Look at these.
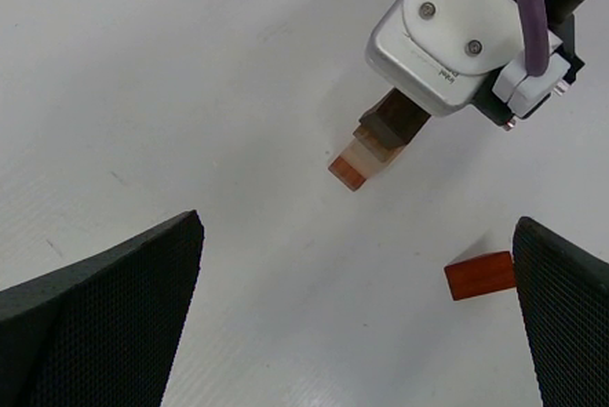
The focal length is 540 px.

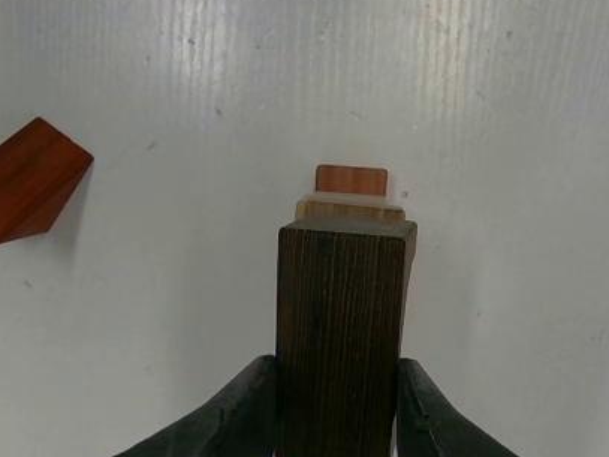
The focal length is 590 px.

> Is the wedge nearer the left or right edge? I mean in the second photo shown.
left
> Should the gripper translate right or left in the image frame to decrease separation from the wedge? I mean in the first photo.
right
